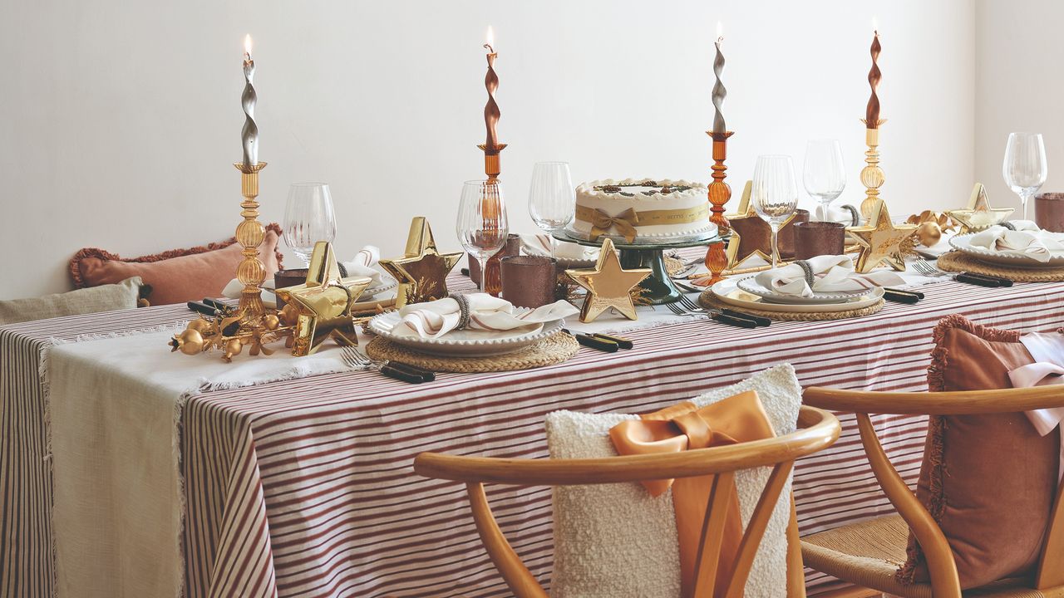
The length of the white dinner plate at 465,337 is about 0.30 m.
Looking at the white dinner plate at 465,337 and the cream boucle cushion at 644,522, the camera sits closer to the cream boucle cushion.
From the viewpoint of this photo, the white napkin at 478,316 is 2.58 m away.
